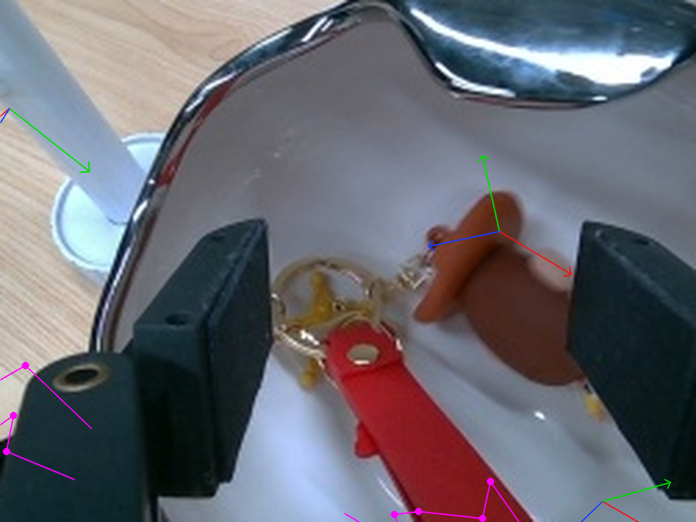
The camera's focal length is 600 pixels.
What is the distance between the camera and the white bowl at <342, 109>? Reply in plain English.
Along the camera's viewing axis, the white bowl at <342, 109> is 0.132 meters out.
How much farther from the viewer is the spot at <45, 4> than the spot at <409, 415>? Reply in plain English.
With the spot at <409, 415> set to zero depth, the spot at <45, 4> sits at 0.171 meters.
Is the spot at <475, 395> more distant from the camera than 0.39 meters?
No
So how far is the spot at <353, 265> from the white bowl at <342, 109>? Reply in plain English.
The distance of the spot at <353, 265> from the white bowl at <342, 109> is about 0.046 meters.
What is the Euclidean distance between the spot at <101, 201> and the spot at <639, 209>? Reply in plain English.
A string stretched from the spot at <101, 201> to the spot at <639, 209> would measure 0.164 meters.
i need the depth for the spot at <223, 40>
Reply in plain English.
The spot at <223, 40> has a depth from the camera of 0.265 meters.
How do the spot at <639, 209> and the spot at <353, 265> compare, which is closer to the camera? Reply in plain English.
Looking at the spot at <639, 209> and the spot at <353, 265>, the camera sits closer to the spot at <639, 209>.
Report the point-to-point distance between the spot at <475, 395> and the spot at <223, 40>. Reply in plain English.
The actual distance between the spot at <475, 395> and the spot at <223, 40> is close to 0.189 meters.
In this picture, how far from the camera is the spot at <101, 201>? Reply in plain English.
From the viewpoint of this photo, the spot at <101, 201> is 0.203 meters away.
